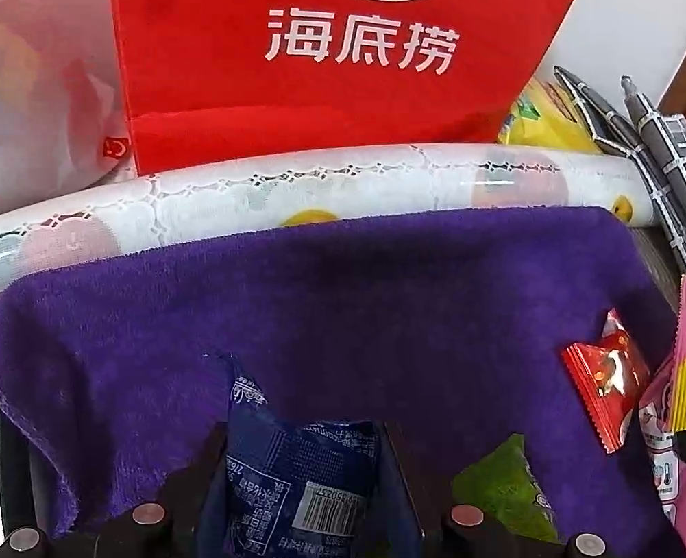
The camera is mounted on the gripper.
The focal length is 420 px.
Straight-line distance, the patterned roll seen at (231, 197) to the dark blue snack packet seen at (293, 478) in centimeters? Answer in a sentence.
Answer:
The distance from the patterned roll seen at (231, 197) to the dark blue snack packet seen at (293, 478) is 11.0 centimetres.
camera distance: the patterned roll seen at (231, 197) less than the purple towel seen at (369, 300)? Write 1 for yes and 0 for no.
Answer:
1
Camera-to-red paper bag seen at (334, 12) range in centimeters? Answer in a sentence.
Answer:
The depth of the red paper bag seen at (334, 12) is 16.2 centimetres.
Tell me the distance from the viewpoint to the green snack packet seen at (502, 489). In centimeters, please. Answer in a sentence.
Answer:
The image puts the green snack packet seen at (502, 489) at a depth of 11.2 centimetres.
Where along the depth axis is the dark blue snack packet seen at (293, 478), counting from the camera in centimeters? Answer in a sentence.
Answer:
The depth of the dark blue snack packet seen at (293, 478) is 8.9 centimetres.
How far back from the lens is the small red snack packet seen at (606, 377) in centimeters? Answer in a sentence.
Answer:
The distance between the camera and the small red snack packet seen at (606, 377) comes out to 17.0 centimetres.
Between the point at (227, 121) and the point at (176, 519), what's closest to the camera? Answer in a sentence.
Answer:
Of the point at (227, 121) and the point at (176, 519), the one in front from the camera's view is the point at (176, 519).
